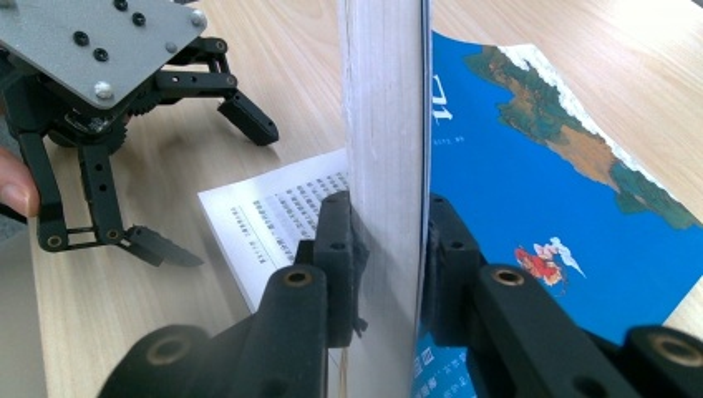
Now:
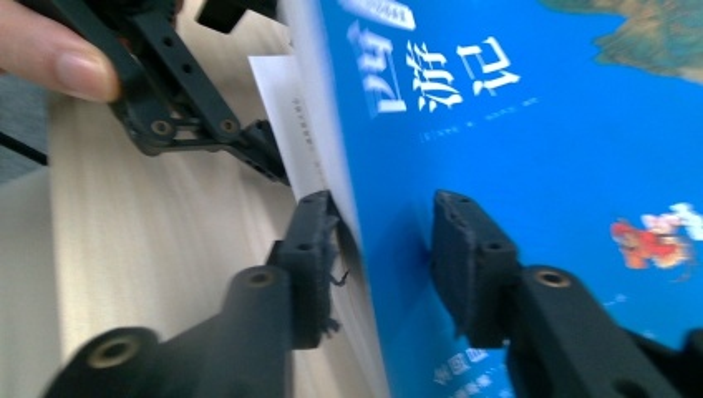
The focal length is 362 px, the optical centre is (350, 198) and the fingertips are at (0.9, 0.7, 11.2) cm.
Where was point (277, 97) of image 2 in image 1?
[217, 210]
